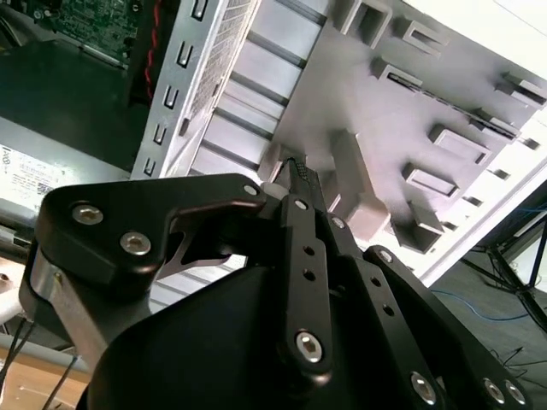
Work out how far the point at [78, 102] is from the camera's viewpoint. Tell me briefly.
Approximately 24.3 cm.
Check if the point at [127, 224] is closer to camera than the point at [38, 388]. (yes/no)
yes
Can you tell how far the point at [256, 88] is from the camera? Tell me briefly.
33.0 cm or so.
The point at [125, 14] and the point at [279, 121]: which is further from the camera? Answer in a sentence.
I'd go with the point at [279, 121].
